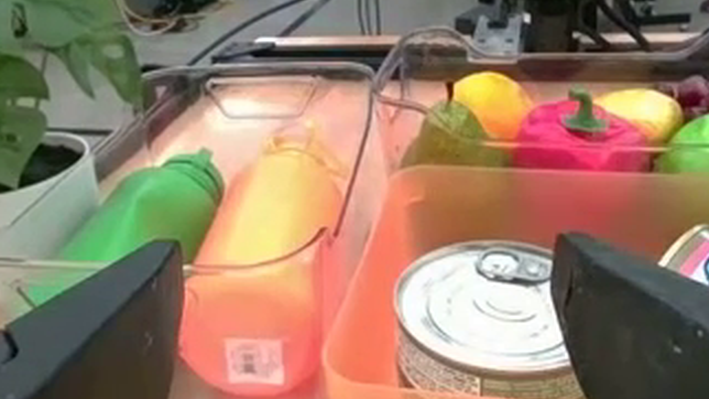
Prompt: i need the depth for pixel (18, 285)
[meters] Just the number.
Response: 0.306

Prompt: i need the depth for pixel (192, 93)
[meters] Just the number.
Response: 0.751

Prompt: i need the depth for pixel (144, 3)
[meters] Just the number.
Response: 4.299

